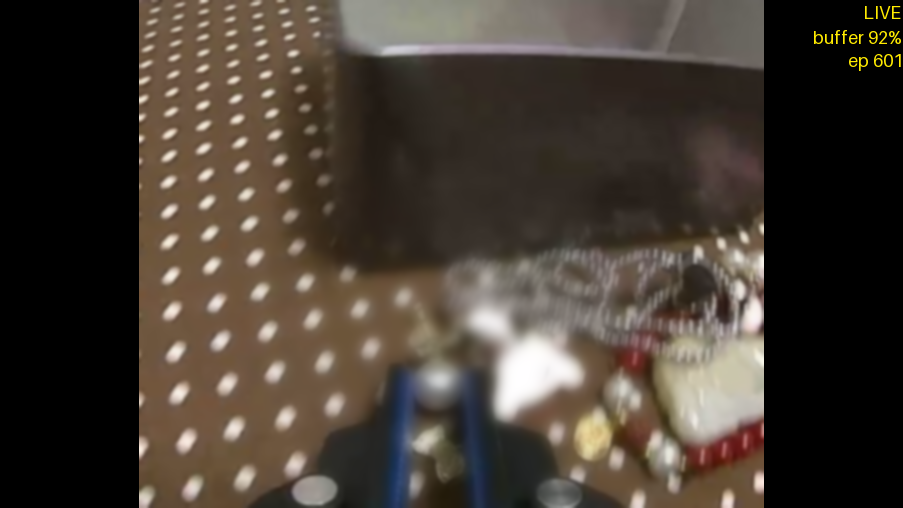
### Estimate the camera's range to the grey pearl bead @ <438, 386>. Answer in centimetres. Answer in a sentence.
From where the picture was taken, the grey pearl bead @ <438, 386> is about 13 cm away.

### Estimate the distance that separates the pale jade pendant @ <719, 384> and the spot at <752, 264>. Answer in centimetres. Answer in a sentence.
In the real scene, the pale jade pendant @ <719, 384> and the spot at <752, 264> are separated by 5 cm, point to point.

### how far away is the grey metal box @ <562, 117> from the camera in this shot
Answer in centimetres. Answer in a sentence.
From the lens, the grey metal box @ <562, 117> is about 12 cm away.

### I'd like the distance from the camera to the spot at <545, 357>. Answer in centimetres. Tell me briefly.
The spot at <545, 357> sits 13 cm from the camera.

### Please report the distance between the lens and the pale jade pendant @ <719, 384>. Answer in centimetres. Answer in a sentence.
Along the camera's viewing axis, the pale jade pendant @ <719, 384> is 13 cm out.

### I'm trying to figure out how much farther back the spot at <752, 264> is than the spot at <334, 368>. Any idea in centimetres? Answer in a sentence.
The depth of the spot at <752, 264> exceeds that of the spot at <334, 368> by 3 cm.

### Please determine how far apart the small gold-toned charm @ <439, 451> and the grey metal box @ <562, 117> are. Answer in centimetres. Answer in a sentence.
The actual distance between the small gold-toned charm @ <439, 451> and the grey metal box @ <562, 117> is close to 8 cm.

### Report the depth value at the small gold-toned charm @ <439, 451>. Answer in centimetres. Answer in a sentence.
The z-distance from the camera to the small gold-toned charm @ <439, 451> is 12 cm.

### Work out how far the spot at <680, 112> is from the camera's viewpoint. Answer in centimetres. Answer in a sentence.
The camera's distance to the spot at <680, 112> comes out to 13 cm.

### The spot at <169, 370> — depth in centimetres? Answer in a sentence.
From the lens, the spot at <169, 370> is about 12 cm away.

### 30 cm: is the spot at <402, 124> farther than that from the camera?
nope

